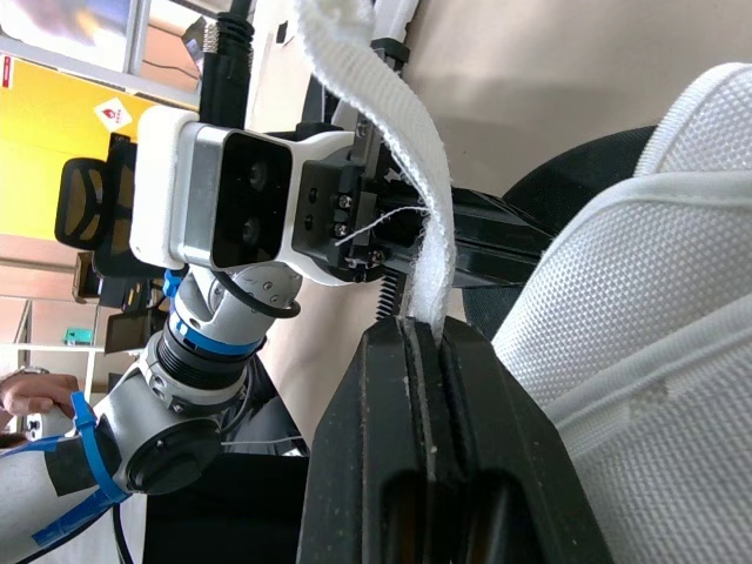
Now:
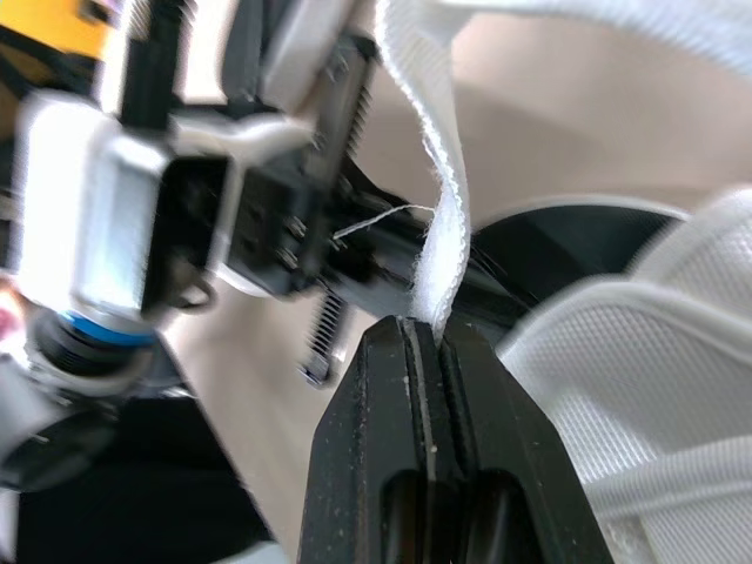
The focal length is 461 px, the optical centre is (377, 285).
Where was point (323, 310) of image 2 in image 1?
[382, 287]
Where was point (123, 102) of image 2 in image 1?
[205, 101]
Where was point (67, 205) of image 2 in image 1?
[167, 176]
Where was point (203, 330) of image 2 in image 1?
[300, 351]
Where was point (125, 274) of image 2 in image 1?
[201, 224]
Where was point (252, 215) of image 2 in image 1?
[308, 198]
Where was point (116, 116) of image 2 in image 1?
[200, 112]
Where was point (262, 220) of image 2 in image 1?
[318, 198]
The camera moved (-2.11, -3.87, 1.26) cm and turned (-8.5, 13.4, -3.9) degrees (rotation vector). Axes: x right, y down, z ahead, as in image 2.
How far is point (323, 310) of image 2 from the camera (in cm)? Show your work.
Match in image 1: (382, 287)
Lens distortion: small
With the camera's turn undone = (382, 287) rotated by (8.5, -13.4, 3.9) degrees = (274, 214)
Parallax in y = 214 - 310 = -96 px
Pixels from centre = 214 - 285 = -71 px
Depth = (focal length * move down - pixels from centre * move ahead) / parallax = (461 * (-3.87) - (-71) * 1.26) / (-96) = (-1784.07 - (-89.46)) / (-96) = -1694.61 / (-96) = 17.7 cm
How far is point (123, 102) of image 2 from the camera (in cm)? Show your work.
Match in image 1: (205, 101)
Lens distortion: small
With the camera's turn undone = (205, 101) rotated by (8.5, -13.4, 3.9) degrees = (65, -34)
Parallax in y = -34 - 102 = -136 px
Pixels from centre = -34 - 285 = -319 px
Depth = (focal length * move down - pixels from centre * move ahead) / parallax = (461 * (-3.87) - (-319) * 1.26) / (-136) = (-1784.07 - (-401.94)) / (-136) = -1382.13 / (-136) = 10.2 cm
